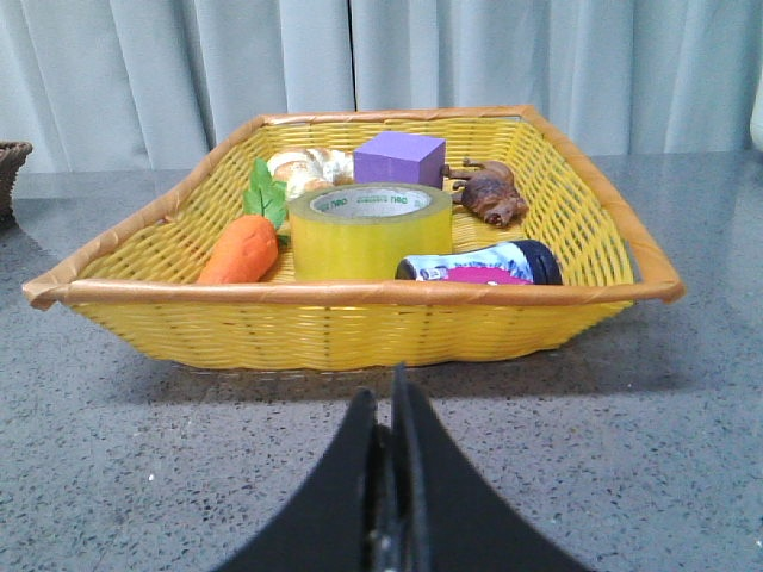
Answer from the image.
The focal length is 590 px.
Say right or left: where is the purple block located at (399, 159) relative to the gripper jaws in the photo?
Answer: right
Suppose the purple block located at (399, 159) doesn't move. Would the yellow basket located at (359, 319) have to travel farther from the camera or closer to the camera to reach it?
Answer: farther
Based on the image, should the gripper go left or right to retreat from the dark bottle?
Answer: left
